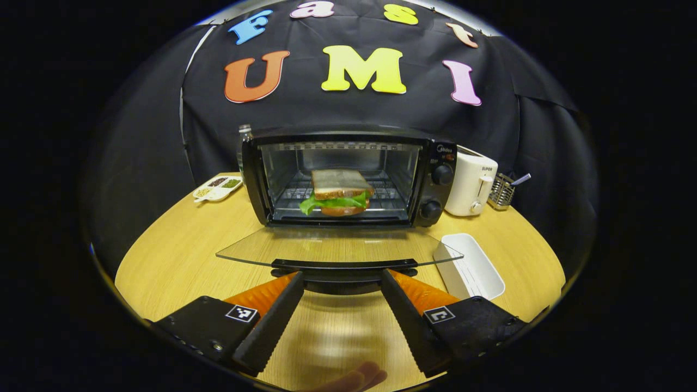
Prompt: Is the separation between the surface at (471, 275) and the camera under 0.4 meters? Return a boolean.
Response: true

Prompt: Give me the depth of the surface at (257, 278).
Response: about 20.4 centimeters

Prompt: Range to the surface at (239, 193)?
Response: about 42.6 centimeters

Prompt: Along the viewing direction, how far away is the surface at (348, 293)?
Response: about 13.8 centimeters

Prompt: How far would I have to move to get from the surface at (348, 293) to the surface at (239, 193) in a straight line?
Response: about 43.5 centimeters

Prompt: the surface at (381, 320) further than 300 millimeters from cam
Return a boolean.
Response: false

